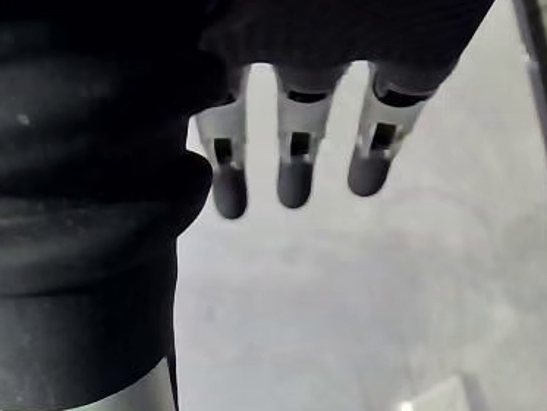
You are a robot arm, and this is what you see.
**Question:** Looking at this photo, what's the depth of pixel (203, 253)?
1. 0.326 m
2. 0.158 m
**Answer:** 1.

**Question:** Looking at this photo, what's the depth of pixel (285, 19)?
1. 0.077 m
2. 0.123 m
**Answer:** 1.

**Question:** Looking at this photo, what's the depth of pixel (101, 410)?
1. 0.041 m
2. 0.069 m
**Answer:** 2.

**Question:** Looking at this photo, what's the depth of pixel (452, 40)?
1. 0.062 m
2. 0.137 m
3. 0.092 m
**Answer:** 3.

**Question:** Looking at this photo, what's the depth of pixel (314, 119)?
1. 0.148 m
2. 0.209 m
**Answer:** 1.

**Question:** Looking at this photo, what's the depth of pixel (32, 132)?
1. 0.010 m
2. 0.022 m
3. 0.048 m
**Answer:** 3.

